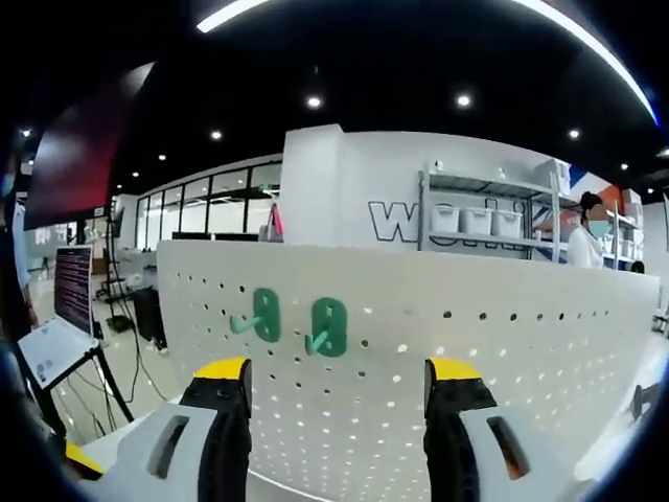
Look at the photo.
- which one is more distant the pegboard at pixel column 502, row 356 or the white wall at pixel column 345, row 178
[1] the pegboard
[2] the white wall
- [2] the white wall
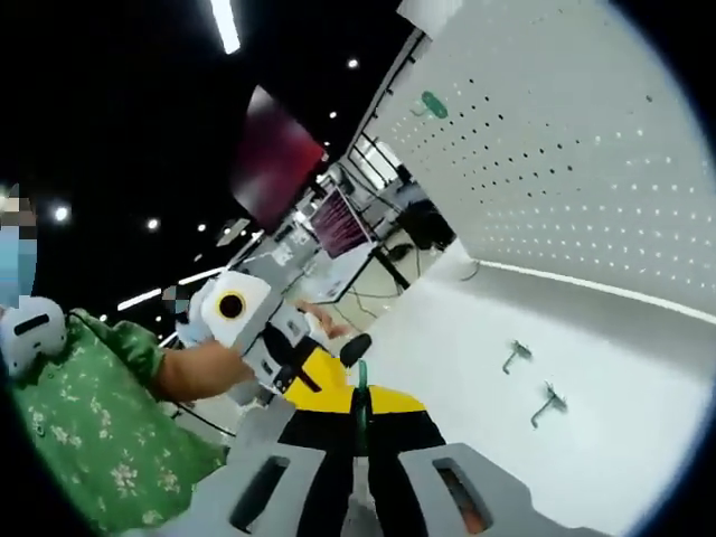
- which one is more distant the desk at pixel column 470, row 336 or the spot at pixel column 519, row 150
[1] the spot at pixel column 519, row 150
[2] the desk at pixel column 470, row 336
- [2] the desk at pixel column 470, row 336
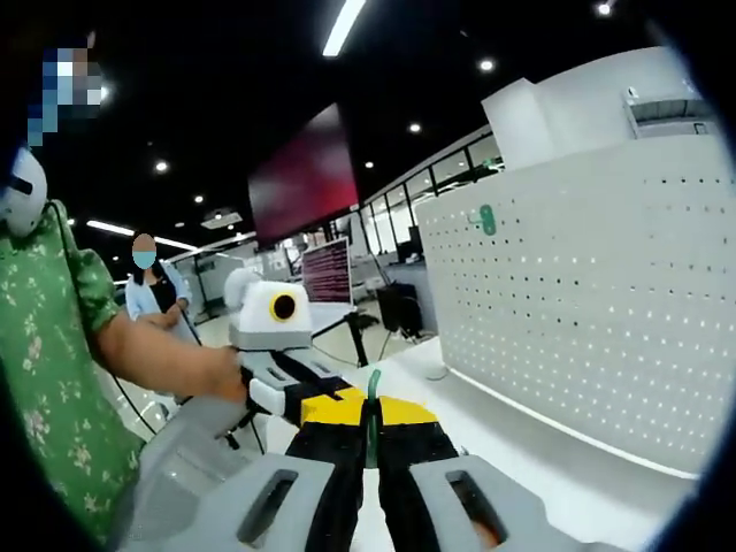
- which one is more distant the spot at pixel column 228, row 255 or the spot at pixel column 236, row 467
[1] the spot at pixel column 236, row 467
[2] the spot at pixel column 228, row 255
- [2] the spot at pixel column 228, row 255
